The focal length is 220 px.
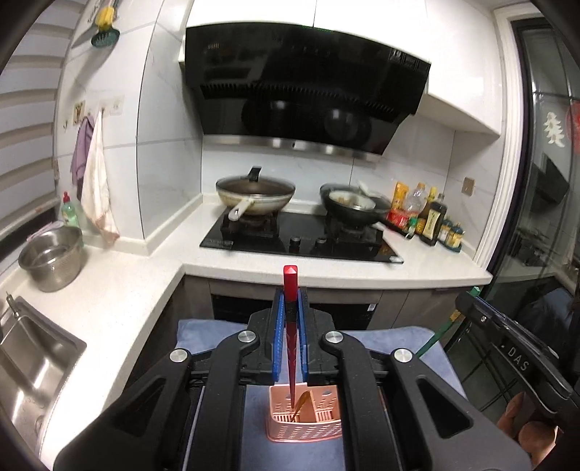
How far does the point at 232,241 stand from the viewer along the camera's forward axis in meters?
0.781

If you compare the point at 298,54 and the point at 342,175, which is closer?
the point at 298,54

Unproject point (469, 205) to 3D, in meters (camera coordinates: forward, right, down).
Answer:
(0.930, 0.988, -0.166)

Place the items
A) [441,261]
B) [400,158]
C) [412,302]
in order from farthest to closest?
[400,158] > [441,261] > [412,302]

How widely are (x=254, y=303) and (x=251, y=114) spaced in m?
0.770

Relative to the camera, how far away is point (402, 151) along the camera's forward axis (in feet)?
3.508

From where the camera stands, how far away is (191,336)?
0.454 m

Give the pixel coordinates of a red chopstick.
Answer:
(290, 290)

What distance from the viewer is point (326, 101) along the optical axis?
2.574ft

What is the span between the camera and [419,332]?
1.728ft

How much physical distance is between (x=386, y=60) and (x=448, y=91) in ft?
0.977

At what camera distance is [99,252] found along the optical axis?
57.5cm

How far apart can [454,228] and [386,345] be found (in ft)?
2.772

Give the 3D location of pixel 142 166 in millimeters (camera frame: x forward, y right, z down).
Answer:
(536, -443, -205)

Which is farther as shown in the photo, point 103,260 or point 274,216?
point 274,216

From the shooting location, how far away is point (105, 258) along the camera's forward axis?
1.812ft

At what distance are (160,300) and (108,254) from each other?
0.331 m

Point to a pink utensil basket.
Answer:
(308, 428)

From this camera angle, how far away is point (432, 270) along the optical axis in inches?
29.84

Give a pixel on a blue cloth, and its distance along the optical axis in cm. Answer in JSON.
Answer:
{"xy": [202, 333], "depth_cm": 46.7}
